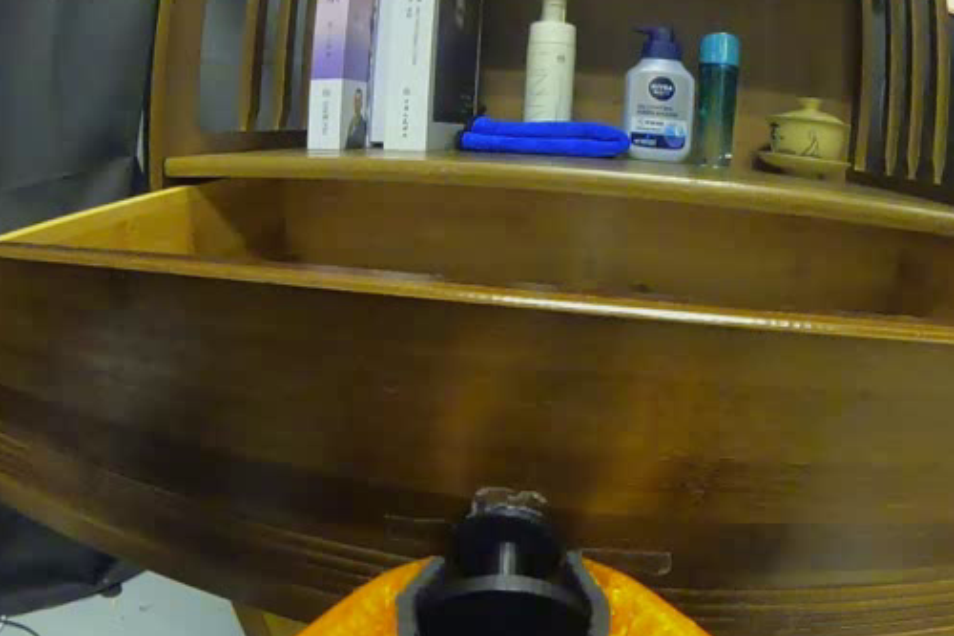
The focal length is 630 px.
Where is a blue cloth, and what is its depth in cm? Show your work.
Location: (535, 138)
Edge pixels: (463, 132), (628, 143)
Apparent span = √((628 - 463)² + (143 - 132)²) = 165 px
Actual span ≈ 12.9 cm
Distance = focal length · actual span / apparent span = 630 · 12.9 / 165 = 49.3 cm
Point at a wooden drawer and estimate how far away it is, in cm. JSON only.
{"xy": [891, 449], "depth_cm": 13.1}
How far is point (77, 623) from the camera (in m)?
0.767
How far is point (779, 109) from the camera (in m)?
0.560
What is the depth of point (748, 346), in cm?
12.7
